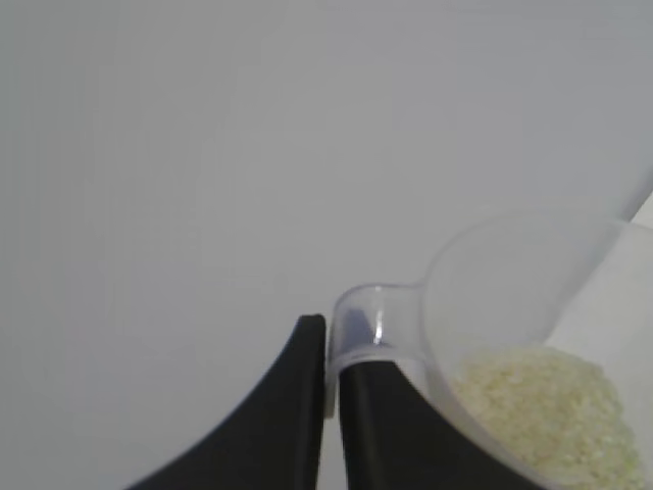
The image puts point (377, 235) at a depth of 49.0 cm.
The distance from the camera to point (102, 357) is 45.8 cm.
From the viewpoint of this photo, point (234, 105) is 50.3 cm away.
